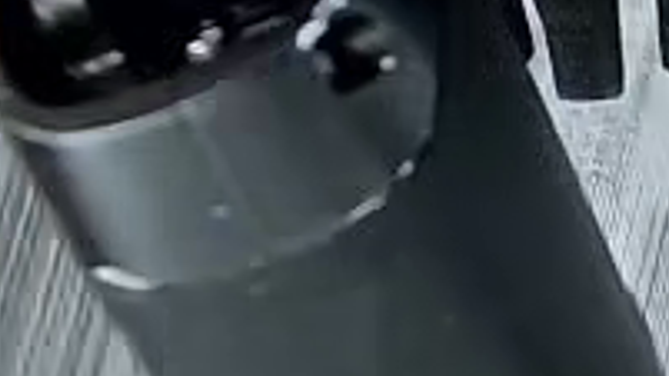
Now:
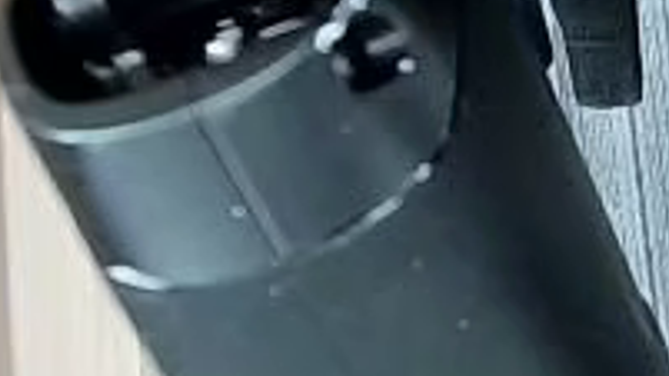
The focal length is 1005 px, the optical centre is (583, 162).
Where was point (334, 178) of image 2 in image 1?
moved
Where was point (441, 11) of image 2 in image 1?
on the gripper
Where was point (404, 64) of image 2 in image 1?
moved
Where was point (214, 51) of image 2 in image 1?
moved
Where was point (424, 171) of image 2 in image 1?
moved
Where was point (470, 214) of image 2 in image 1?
on the gripper
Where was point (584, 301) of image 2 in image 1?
on the gripper
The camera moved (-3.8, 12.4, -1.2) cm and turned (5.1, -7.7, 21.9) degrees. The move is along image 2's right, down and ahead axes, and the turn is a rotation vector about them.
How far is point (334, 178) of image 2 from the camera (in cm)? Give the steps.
Match in image 1: it moved, so can't triangulate
Depth by eye ≈ 6.3 cm
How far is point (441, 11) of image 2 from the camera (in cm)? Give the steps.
Match in image 1: it moves with the camera, so can't triangulate
Depth by eye ≈ 6.6 cm
